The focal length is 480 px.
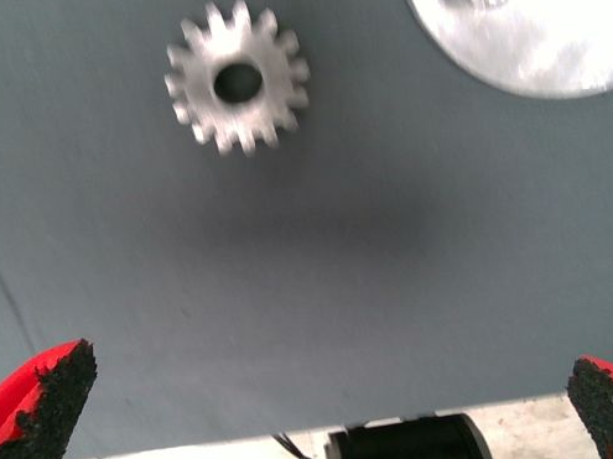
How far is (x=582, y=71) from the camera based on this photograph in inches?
6.77

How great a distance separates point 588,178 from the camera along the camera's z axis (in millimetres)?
199

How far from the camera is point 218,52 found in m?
0.14

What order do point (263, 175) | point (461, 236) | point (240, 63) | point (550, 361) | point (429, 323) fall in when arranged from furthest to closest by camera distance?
point (550, 361), point (429, 323), point (461, 236), point (263, 175), point (240, 63)

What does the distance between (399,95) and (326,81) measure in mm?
27

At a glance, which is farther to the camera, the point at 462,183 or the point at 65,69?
the point at 462,183

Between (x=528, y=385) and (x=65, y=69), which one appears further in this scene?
(x=528, y=385)

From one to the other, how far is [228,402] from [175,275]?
0.258 ft

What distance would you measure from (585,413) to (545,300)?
14.7cm

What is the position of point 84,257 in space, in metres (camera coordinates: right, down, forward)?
(-0.088, 0.011, 0.188)

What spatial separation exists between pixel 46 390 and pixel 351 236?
5.53 inches

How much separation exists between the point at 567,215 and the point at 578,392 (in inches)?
5.21

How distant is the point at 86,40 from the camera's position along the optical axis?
15.3 cm

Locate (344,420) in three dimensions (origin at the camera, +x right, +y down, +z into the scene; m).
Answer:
(0.020, 0.101, 0.250)

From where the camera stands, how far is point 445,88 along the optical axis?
0.17 metres

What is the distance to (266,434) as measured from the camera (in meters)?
0.25

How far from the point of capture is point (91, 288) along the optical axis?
0.641 feet

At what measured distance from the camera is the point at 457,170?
191 millimetres

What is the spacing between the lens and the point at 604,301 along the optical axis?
0.23 meters

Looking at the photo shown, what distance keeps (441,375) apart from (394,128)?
0.13 metres

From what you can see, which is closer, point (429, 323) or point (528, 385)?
point (429, 323)

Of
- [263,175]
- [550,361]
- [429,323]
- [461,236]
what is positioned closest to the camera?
[263,175]

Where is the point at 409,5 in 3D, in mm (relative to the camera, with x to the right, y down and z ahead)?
(33, -73, 160)
